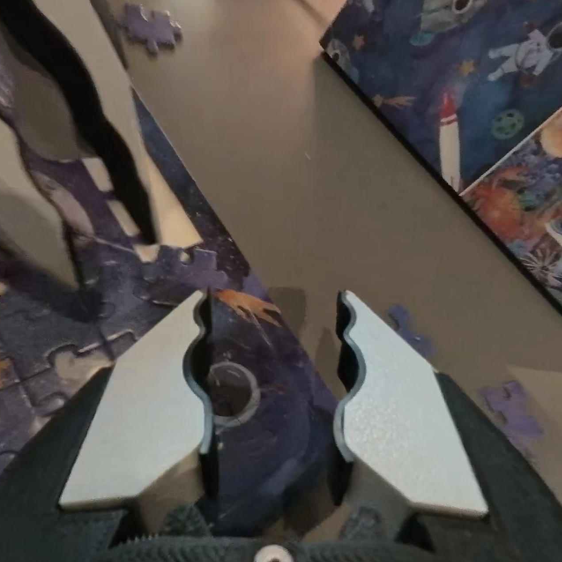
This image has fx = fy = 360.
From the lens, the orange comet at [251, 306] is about 17.0 centimeters away.
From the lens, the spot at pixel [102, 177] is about 18.0 centimeters away.
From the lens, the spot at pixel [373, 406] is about 7.8 centimeters away.
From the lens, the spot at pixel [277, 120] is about 23.8 centimeters away.
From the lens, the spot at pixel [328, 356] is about 17.0 centimeters away.
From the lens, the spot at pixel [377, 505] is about 6.3 centimeters away.
